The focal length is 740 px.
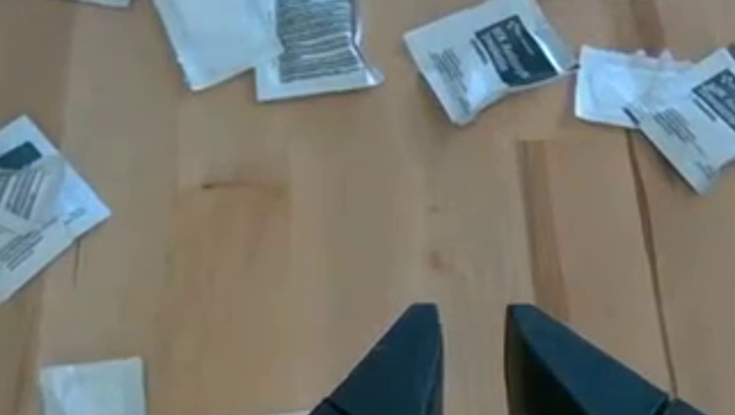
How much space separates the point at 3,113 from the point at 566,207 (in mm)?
224

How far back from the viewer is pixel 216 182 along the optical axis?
289 millimetres

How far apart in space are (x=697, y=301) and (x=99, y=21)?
262 millimetres

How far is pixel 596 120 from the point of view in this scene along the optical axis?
0.289 m

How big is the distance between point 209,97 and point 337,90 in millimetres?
51

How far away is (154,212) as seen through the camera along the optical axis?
0.286 meters

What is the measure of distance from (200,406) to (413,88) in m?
0.145

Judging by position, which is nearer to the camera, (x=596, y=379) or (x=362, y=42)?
(x=596, y=379)

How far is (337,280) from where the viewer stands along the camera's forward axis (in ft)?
0.893

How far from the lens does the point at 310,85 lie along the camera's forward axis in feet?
0.988

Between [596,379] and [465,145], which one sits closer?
[596,379]

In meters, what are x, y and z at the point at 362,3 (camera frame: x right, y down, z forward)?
(-0.001, -0.086, 0.316)

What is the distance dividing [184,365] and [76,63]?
13.5 cm

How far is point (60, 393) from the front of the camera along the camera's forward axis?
0.261m

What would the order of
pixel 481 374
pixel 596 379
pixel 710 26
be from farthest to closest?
pixel 710 26
pixel 481 374
pixel 596 379

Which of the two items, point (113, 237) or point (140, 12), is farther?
point (140, 12)

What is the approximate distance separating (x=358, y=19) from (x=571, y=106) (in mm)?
94

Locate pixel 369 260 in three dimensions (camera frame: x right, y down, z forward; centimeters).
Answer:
(0.1, 1.9, 27.4)

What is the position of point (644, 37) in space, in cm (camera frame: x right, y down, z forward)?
(11.5, -7.1, 30.3)

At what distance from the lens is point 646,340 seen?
0.258 meters

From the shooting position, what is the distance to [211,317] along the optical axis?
270 mm

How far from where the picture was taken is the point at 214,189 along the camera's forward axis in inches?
11.34

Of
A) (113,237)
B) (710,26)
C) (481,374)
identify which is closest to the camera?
(481,374)
